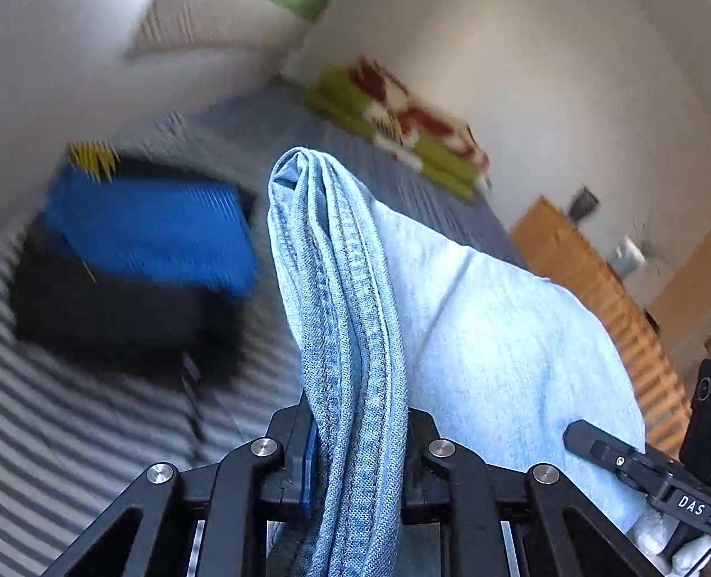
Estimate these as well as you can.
Prompt: Let me know the depth of the surface at (440,222). Answer in a sentence.
Response: I'd estimate 1.22 m.

Prompt: Let me know the depth of the surface at (105,495). Answer in a sentence.
Response: I'd estimate 0.21 m.

Prompt: Let me know the depth of the surface at (364,445). Answer in a sentence.
Response: I'd estimate 0.08 m.

Prompt: Let me know the depth of the surface at (418,158). Answer in a sentence.
Response: I'd estimate 1.58 m.

Prompt: Let me know the depth of the surface at (425,114). Answer in a sentence.
Response: I'd estimate 1.51 m.

Prompt: Let me know the depth of the surface at (429,144). Answer in a sentence.
Response: I'd estimate 1.55 m.

